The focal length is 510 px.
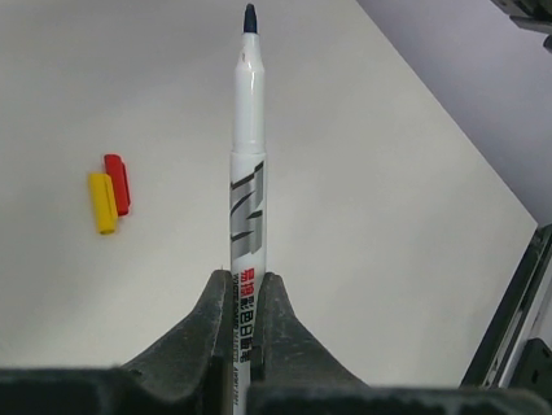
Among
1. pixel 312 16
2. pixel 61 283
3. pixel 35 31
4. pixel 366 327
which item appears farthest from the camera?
pixel 312 16

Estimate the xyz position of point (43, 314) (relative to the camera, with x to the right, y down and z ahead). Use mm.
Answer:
(-134, 62, 288)

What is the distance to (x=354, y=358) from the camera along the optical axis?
0.39 metres

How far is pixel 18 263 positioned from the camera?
0.29m

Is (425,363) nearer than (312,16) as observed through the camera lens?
Yes

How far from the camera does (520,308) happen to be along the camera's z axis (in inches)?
20.56

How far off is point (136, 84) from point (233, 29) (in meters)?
0.12

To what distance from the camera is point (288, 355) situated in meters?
0.09

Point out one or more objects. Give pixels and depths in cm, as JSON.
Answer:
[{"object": "yellow cap", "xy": [101, 202], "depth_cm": 32.6}, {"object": "red cap", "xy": [117, 183], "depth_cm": 33.8}, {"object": "pen", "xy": [246, 158], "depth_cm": 13.2}]

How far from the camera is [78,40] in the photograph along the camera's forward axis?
0.38 meters

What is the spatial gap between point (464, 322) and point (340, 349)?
15.4cm

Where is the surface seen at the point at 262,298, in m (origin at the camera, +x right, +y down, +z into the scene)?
(-0.003, 0.022, 0.122)

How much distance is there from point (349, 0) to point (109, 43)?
0.31 meters

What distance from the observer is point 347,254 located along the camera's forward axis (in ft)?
1.40

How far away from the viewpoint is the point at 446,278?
0.48 metres

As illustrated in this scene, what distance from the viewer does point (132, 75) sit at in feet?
1.27

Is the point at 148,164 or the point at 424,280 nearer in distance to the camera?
the point at 148,164

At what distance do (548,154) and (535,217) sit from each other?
9.1 centimetres
